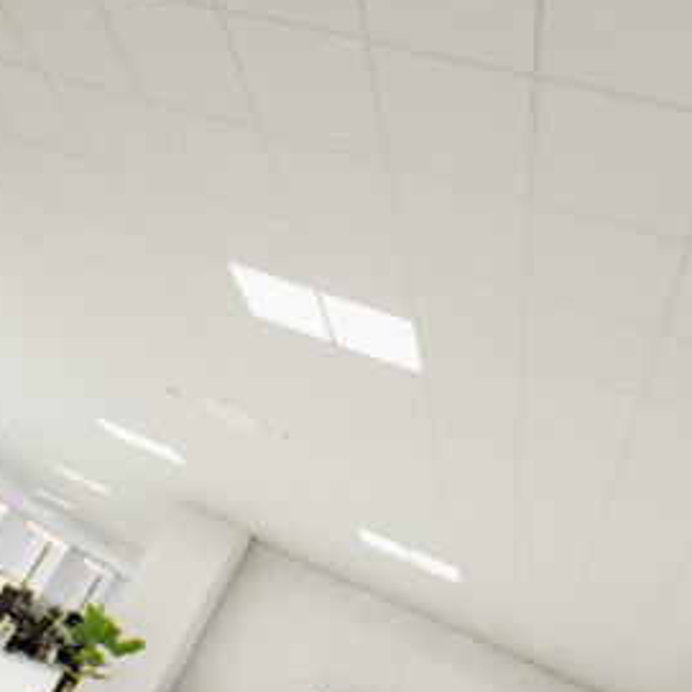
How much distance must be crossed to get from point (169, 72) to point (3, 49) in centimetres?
84

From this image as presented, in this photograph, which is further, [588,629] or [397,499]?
[588,629]

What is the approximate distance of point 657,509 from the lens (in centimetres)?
407

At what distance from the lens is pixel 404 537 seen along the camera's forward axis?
22.6 feet

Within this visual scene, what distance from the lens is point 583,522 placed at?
4.69 m

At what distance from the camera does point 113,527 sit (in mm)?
17060

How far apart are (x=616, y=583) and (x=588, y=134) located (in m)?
4.00

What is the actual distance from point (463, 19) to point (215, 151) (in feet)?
4.42

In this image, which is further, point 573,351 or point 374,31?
point 573,351

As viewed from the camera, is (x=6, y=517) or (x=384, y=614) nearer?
(x=384, y=614)

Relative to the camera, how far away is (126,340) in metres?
5.76

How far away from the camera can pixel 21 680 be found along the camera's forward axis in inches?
538

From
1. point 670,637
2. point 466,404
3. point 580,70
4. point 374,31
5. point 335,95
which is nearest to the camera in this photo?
point 580,70

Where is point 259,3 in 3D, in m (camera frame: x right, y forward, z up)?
(-0.24, 2.40, 0.99)

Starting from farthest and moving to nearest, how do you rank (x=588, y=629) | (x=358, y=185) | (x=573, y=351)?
1. (x=588, y=629)
2. (x=573, y=351)
3. (x=358, y=185)

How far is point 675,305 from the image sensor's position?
2648mm

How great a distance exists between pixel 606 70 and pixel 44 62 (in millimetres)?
2195

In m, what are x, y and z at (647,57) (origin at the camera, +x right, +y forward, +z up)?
(0.73, 1.93, 0.69)

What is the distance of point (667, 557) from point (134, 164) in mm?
3530

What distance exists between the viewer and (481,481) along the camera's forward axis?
4894 mm

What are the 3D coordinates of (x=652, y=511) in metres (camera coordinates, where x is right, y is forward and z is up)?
(1.59, 4.12, -0.86)

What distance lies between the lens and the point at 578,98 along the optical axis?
2128mm

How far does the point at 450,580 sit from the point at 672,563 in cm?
317
